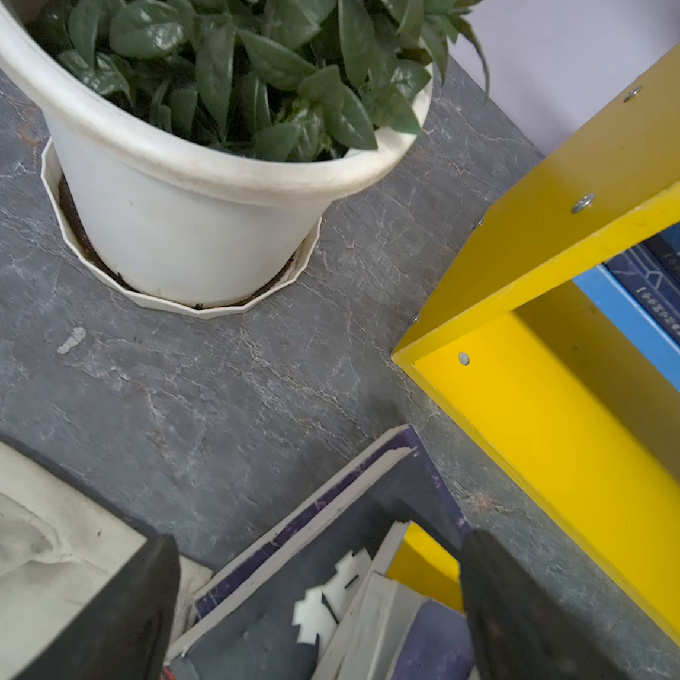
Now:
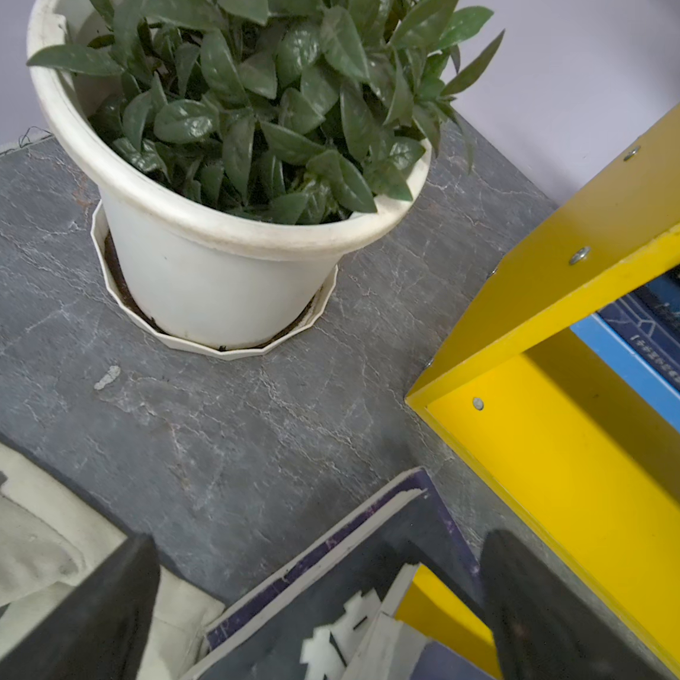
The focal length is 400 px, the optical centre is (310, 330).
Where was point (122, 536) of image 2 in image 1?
[99, 509]
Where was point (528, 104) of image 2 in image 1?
[518, 41]
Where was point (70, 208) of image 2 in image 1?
[14, 147]
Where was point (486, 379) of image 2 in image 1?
[474, 334]
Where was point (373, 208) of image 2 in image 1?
[373, 144]
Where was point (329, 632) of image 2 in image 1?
[320, 593]
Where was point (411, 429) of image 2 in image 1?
[398, 386]
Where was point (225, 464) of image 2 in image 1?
[207, 428]
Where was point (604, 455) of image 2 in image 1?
[581, 406]
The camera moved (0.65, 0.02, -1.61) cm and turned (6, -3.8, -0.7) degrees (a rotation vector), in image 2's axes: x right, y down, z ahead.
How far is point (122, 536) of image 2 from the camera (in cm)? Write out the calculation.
Same point in image 1: (99, 509)
Lens distortion: small, but non-square pixels can throw off triangulation
Depth by eye ≈ 20.3 cm
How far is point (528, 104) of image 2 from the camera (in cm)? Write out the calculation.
Same point in image 1: (518, 41)
Lens distortion: small, but non-square pixels can throw off triangulation
Depth by eye ≈ 46.3 cm
